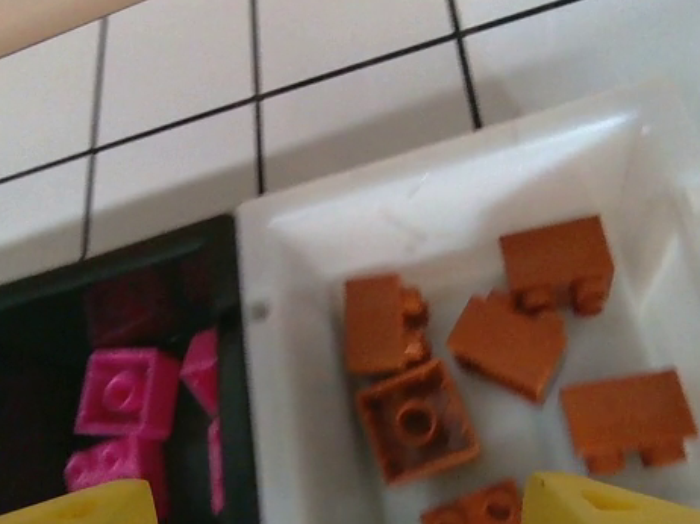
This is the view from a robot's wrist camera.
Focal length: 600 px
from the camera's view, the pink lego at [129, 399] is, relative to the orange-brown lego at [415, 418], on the left.
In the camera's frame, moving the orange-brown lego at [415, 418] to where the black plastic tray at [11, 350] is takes 14.7 centimeters to the left, 2.0 centimeters up and 2.6 centimeters forward.
